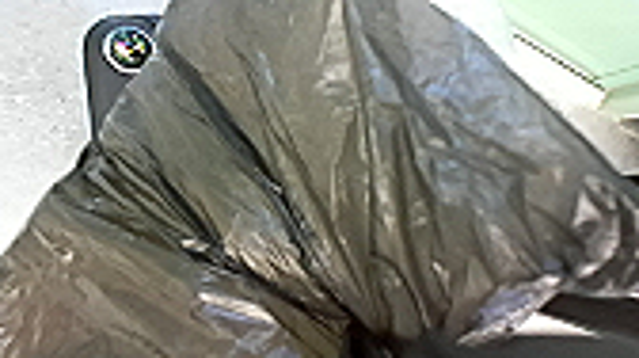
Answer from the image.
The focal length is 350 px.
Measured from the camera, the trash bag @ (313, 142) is 132 millimeters away.
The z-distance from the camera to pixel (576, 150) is 117 millimeters.
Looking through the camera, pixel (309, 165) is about 132 millimeters away.
